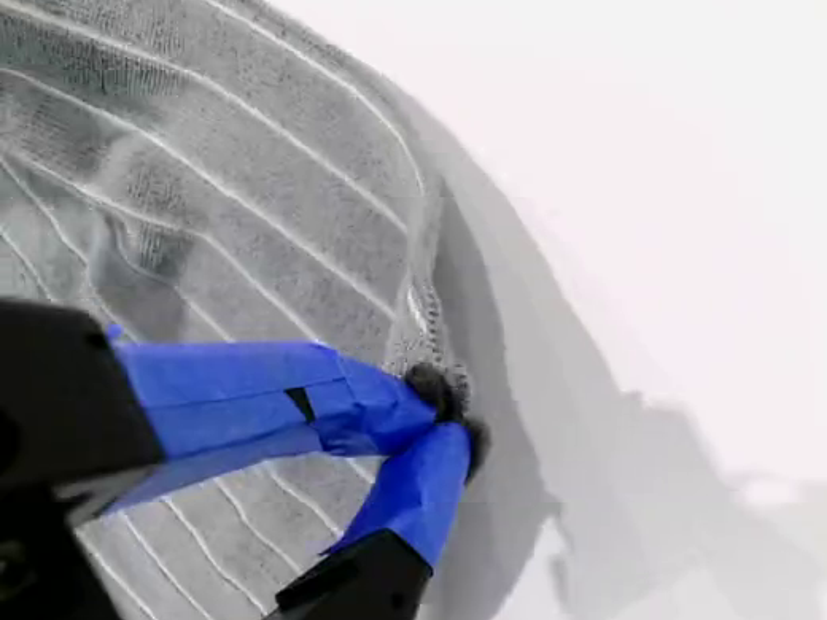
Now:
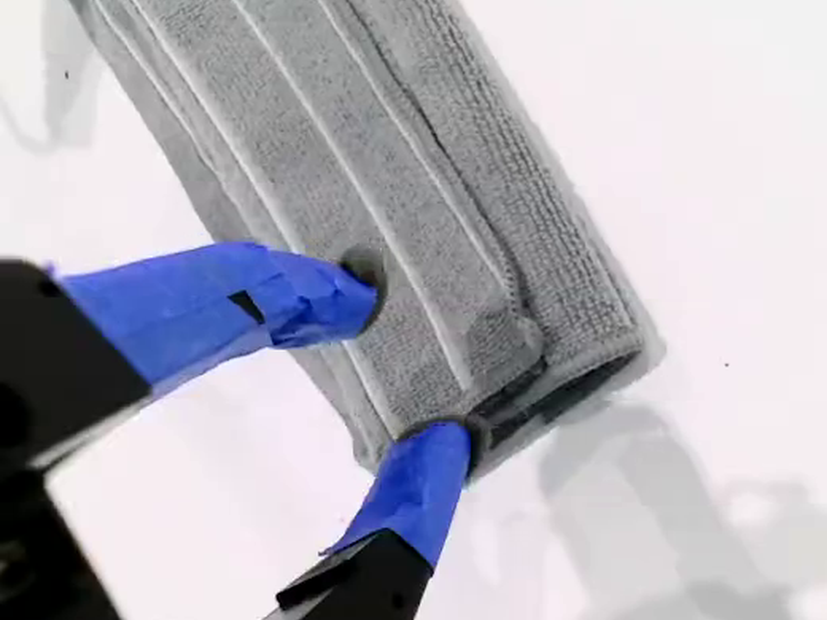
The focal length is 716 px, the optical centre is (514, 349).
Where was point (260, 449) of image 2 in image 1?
out of view
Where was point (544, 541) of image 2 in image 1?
out of view
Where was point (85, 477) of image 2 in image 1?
out of view
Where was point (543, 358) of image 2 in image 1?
out of view
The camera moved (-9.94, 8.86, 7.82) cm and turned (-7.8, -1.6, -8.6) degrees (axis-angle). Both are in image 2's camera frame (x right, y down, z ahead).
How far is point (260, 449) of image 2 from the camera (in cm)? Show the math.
Same point in image 1: out of view, so can't triangulate
Depth by eye ≈ 28.5 cm
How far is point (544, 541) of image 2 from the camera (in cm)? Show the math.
Same point in image 1: out of view, so can't triangulate
Depth by eye ≈ 21.7 cm
